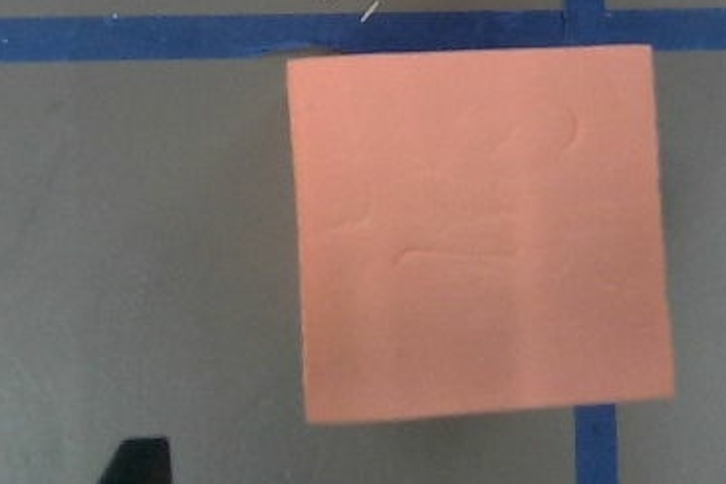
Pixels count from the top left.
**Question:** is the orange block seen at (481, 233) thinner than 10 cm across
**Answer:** yes

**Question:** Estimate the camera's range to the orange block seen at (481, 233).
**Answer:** Approximately 150 mm.

